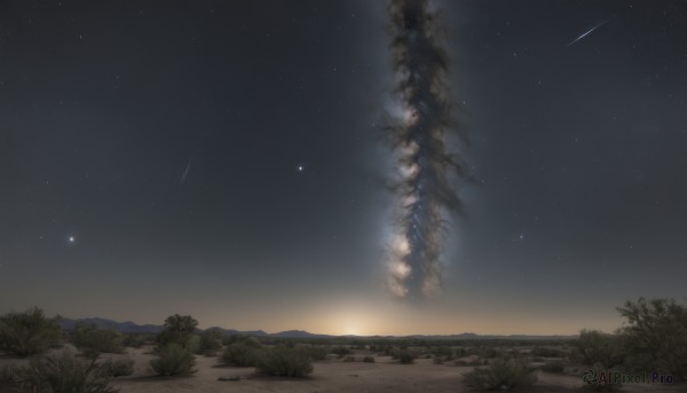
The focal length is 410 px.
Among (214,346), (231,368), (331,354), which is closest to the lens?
(231,368)

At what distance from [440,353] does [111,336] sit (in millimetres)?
25767

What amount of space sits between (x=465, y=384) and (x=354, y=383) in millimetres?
4168

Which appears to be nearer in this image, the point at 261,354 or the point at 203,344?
the point at 261,354

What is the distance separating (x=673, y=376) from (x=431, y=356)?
21928mm

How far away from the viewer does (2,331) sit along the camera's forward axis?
16.6 m

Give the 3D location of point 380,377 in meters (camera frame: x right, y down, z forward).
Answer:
(1.62, 7.88, 17.75)

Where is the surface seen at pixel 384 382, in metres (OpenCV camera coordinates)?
(1.61, 7.34, 16.14)

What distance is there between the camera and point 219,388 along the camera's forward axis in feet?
43.9

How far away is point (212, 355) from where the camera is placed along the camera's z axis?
26.9 m

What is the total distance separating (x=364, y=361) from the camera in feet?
89.4

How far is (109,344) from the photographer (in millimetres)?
23234

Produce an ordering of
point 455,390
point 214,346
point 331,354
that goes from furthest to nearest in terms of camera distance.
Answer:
point 331,354, point 214,346, point 455,390

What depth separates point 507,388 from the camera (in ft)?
45.7

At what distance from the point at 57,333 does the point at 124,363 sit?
5704 millimetres

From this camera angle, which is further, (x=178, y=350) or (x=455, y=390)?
(x=178, y=350)

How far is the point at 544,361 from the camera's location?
1097 inches

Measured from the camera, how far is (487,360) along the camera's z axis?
2683cm

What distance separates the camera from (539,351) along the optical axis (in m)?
35.0

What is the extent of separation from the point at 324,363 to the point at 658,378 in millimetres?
16937

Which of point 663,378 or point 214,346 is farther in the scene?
point 214,346

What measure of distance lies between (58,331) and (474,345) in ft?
187

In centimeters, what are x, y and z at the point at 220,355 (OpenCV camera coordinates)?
(-759, 982, 2514)
